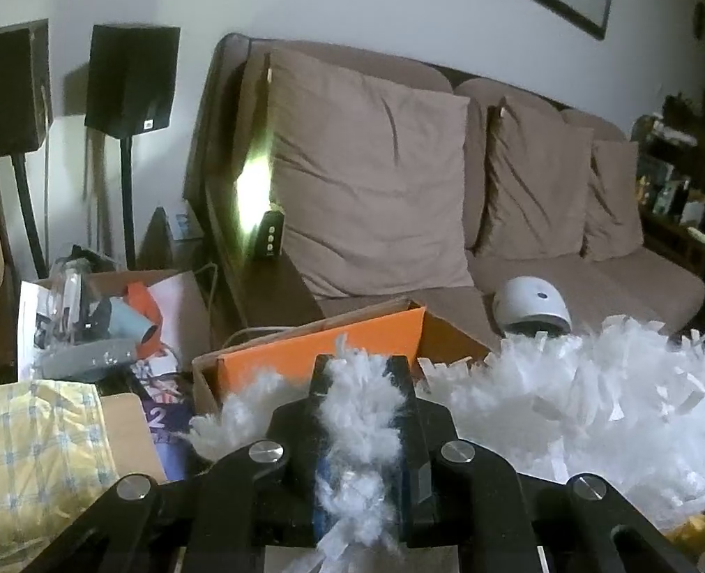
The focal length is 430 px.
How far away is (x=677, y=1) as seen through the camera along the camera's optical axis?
1674mm

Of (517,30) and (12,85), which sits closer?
(12,85)

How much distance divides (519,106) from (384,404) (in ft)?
4.101

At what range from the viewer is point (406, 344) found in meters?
0.452

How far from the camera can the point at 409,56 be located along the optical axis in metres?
1.135

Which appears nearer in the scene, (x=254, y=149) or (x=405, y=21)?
(x=254, y=149)

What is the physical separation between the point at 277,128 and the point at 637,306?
1.163 m

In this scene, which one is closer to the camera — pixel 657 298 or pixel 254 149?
pixel 254 149

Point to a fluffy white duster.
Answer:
(586, 425)

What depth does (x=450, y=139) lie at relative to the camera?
1.021 m

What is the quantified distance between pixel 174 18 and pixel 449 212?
820mm

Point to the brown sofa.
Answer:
(607,292)

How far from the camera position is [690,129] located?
1965mm

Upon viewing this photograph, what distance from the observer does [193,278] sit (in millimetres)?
765

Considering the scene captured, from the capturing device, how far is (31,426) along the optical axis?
0.280 meters

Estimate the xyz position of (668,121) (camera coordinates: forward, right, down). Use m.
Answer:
(2.062, 2.032, -1.023)

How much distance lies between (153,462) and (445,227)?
0.859 m

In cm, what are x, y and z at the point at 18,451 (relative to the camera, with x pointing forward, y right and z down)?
(25.6, -27.5, 14.1)

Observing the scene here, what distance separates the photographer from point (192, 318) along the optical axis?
0.723 m
